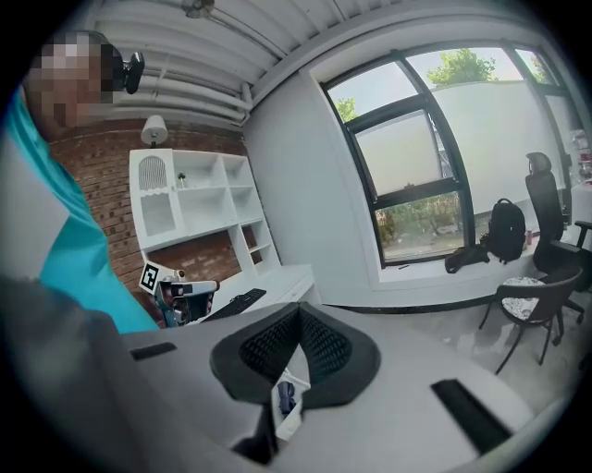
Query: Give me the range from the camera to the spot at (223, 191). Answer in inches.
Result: approximately 42.5 inches
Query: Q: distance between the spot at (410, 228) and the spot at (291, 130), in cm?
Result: approximately 156.1 centimeters
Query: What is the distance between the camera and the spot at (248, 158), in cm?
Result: approximately 166.6 centimeters
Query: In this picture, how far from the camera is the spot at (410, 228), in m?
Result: approximately 1.182 meters
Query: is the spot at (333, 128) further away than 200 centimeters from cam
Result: no
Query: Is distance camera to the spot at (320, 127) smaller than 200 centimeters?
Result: yes
